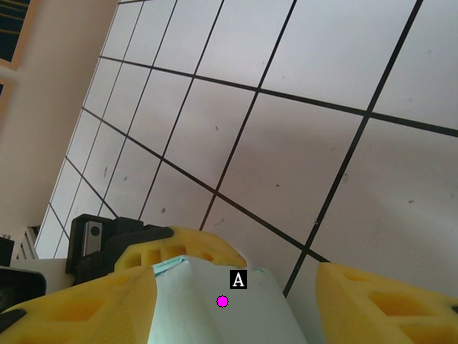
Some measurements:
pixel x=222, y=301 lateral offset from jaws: Left 5 millimetres
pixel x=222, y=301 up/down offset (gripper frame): Down 24 millimetres
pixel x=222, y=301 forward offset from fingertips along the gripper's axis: 11 millimetres
